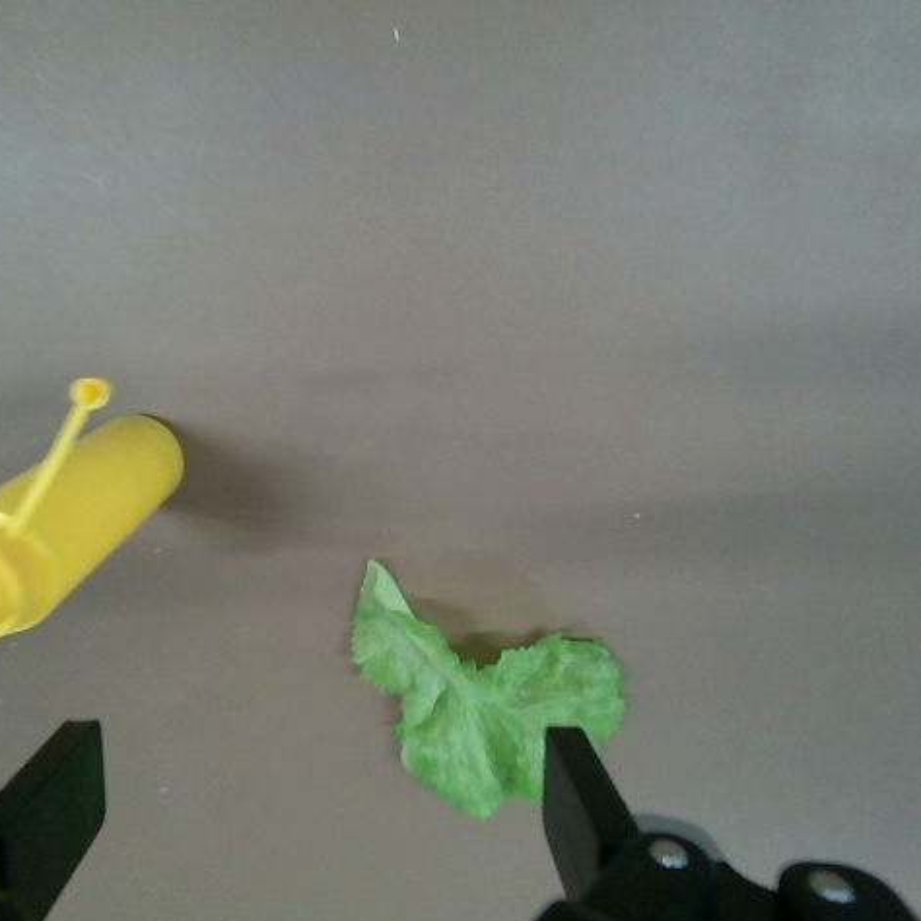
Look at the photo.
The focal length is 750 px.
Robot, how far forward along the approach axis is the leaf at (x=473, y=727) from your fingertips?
223 mm from the fingertips.
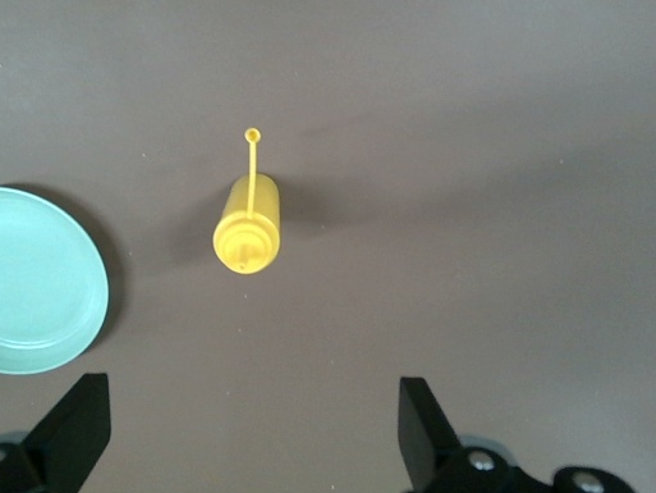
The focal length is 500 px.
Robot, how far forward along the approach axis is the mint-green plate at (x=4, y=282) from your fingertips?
337 mm from the fingertips.
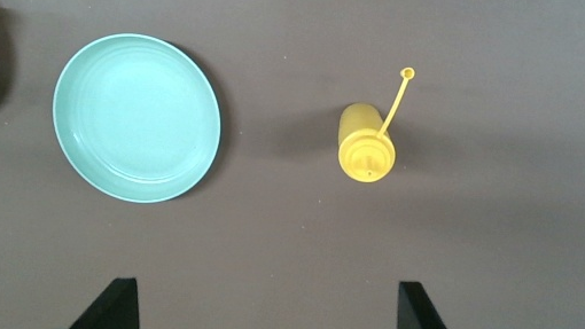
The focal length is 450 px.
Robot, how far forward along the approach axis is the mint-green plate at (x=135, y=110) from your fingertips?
371 mm from the fingertips.
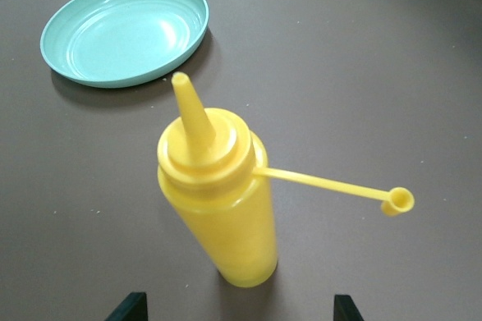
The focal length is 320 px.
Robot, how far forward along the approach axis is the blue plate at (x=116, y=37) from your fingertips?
260 mm from the fingertips.
